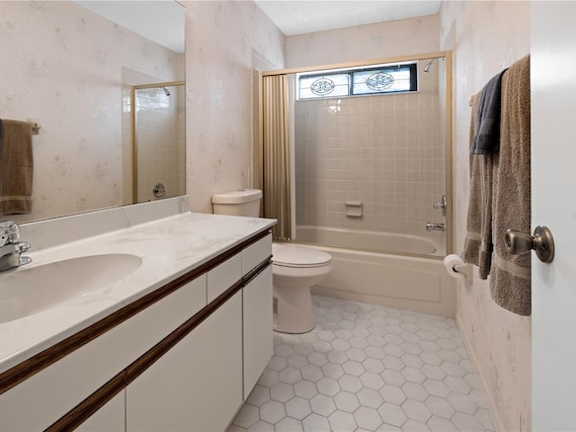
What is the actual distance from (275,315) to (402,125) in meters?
1.84

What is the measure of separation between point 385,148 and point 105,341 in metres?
2.70

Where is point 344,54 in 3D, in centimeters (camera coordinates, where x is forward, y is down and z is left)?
(324, -153, -54)

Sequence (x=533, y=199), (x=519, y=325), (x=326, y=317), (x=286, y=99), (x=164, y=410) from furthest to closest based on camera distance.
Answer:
(x=286, y=99) → (x=326, y=317) → (x=519, y=325) → (x=164, y=410) → (x=533, y=199)

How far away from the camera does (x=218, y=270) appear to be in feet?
3.66

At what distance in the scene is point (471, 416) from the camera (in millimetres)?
1429

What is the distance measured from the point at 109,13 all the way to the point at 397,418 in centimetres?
201

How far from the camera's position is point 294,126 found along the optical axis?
9.74ft

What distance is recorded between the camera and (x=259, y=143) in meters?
2.79

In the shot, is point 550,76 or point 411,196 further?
point 411,196

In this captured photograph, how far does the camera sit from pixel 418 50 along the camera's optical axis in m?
3.03

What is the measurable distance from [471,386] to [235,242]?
1325mm

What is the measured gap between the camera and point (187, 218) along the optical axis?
171 cm

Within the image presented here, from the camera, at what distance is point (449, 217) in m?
2.37

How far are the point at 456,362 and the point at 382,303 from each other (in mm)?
752

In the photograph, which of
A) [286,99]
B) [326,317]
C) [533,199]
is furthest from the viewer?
[286,99]

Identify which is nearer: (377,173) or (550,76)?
(550,76)

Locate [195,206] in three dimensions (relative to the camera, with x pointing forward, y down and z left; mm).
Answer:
(2012, -54, 544)

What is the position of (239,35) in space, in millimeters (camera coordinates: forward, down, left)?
(2460, -1298, 350)

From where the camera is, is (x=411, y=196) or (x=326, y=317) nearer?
(x=326, y=317)

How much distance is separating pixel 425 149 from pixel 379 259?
97 centimetres

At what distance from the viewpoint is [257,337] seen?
145 cm

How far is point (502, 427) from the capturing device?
4.23ft
